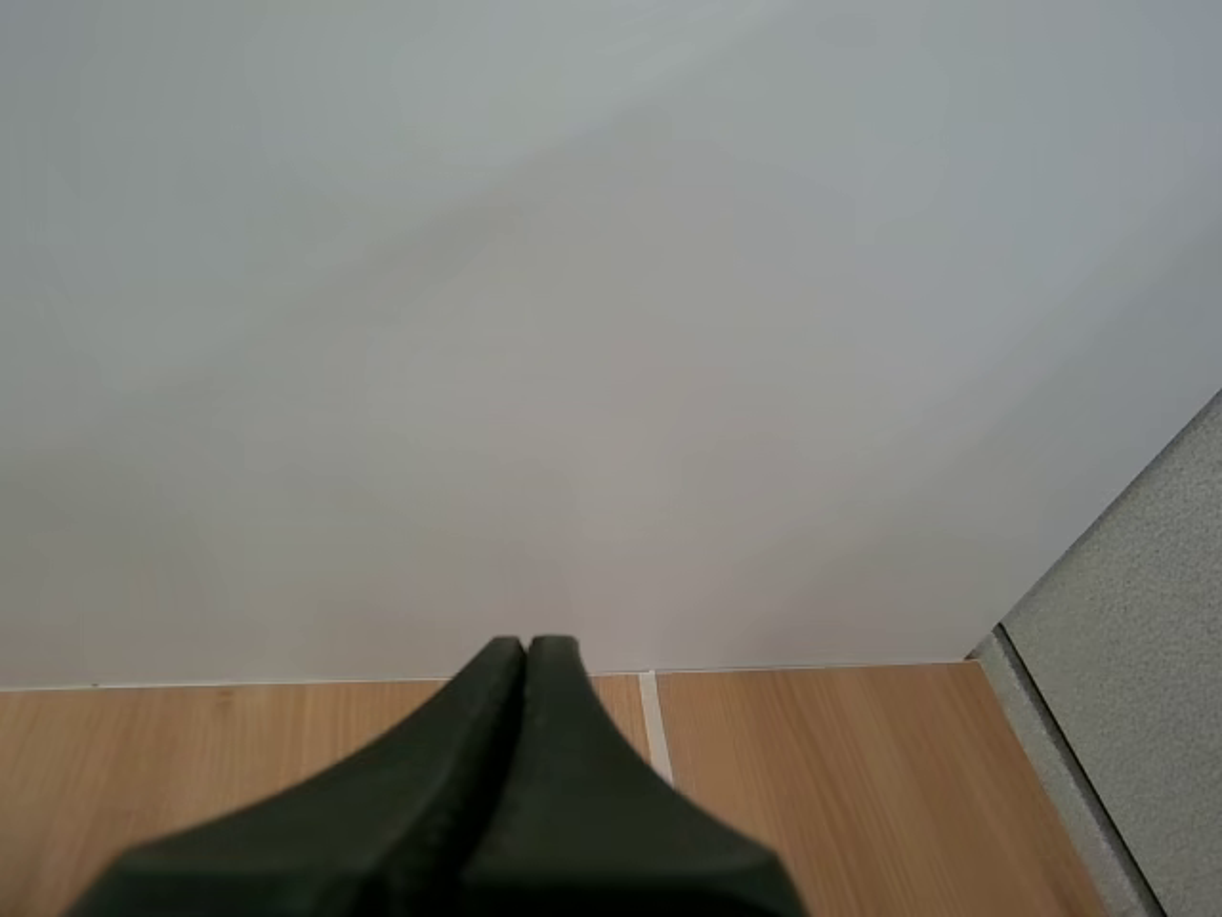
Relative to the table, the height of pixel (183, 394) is 248 millimetres.
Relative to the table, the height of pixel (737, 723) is 0 millimetres.
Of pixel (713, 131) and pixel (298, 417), pixel (713, 131) is higher.
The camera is 467 millimetres above the table.
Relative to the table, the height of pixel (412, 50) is 391 millimetres.
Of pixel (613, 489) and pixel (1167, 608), pixel (613, 489) is higher.
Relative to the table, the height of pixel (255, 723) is 0 millimetres.
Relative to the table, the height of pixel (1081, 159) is 382 millimetres.
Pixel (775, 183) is 361 millimetres above the table.
